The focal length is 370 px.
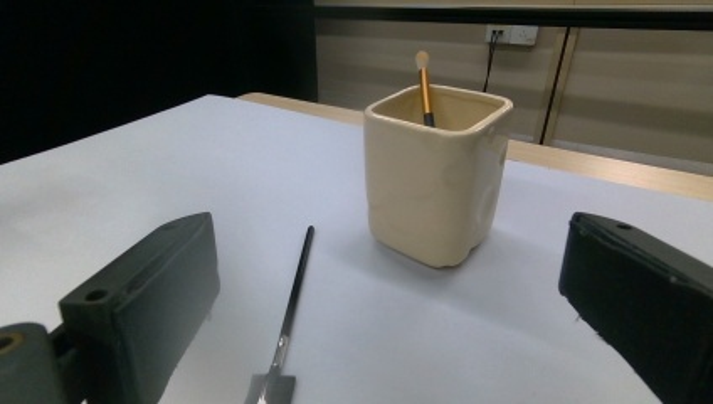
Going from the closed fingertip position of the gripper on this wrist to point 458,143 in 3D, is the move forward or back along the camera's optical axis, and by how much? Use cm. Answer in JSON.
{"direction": "forward", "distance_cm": 9.7}

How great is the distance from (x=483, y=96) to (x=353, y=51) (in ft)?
4.937

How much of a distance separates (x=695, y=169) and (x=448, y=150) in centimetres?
147.1

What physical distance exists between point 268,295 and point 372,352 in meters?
0.087

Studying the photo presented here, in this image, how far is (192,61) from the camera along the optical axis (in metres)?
0.990

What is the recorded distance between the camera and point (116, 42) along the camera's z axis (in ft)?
2.708

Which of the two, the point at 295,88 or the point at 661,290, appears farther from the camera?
the point at 295,88

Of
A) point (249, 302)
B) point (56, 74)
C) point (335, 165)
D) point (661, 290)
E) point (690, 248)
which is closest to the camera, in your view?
point (661, 290)

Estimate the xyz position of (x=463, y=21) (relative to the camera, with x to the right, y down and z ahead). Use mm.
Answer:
(304, -509, 1029)

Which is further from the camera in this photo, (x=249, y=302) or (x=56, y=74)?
(x=56, y=74)

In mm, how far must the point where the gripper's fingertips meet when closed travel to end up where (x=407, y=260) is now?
176

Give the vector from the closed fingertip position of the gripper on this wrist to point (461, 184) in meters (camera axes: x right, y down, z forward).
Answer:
(0.056, -0.017, 0.113)

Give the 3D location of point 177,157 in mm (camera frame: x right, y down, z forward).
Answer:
(-226, -55, 461)

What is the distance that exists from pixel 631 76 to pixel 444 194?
133.3 cm

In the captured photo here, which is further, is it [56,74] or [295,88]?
[295,88]

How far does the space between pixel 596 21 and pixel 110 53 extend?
113.4cm

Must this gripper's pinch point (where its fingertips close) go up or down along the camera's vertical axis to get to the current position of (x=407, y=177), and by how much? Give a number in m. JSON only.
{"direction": "up", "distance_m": 0.022}

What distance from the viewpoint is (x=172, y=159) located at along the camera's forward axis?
1.496 feet

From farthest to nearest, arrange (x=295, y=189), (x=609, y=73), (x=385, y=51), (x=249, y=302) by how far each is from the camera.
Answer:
(x=385, y=51)
(x=609, y=73)
(x=295, y=189)
(x=249, y=302)

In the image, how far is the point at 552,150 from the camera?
0.469 metres

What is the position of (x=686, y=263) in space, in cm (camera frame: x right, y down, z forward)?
(5.9, 1.1, 6.4)

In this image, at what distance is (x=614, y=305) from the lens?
2.89 inches

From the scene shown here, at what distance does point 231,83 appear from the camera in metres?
1.118

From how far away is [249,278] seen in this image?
0.901 feet

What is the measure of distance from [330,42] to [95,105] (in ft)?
3.635

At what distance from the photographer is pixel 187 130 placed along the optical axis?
538 mm

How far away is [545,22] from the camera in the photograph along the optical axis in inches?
36.27
